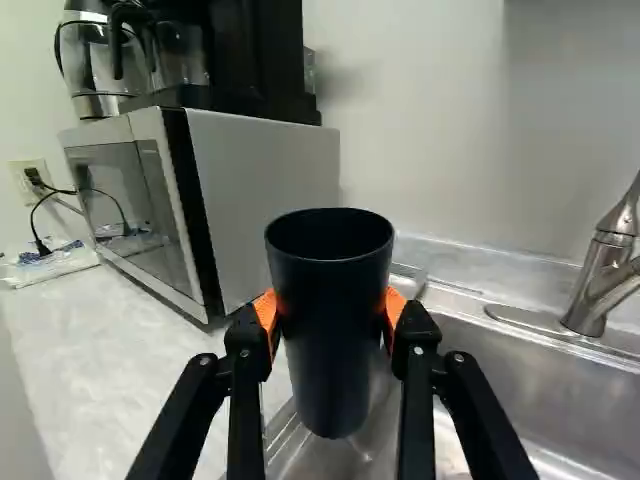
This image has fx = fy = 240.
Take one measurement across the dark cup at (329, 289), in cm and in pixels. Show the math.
True size ≈ 16.9 cm
Opposite edges: (329, 208), (329, 437)
Apparent size = 437 - 208 = 229 px
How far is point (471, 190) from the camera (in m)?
0.490
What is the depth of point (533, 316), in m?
0.416
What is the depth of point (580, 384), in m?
0.349
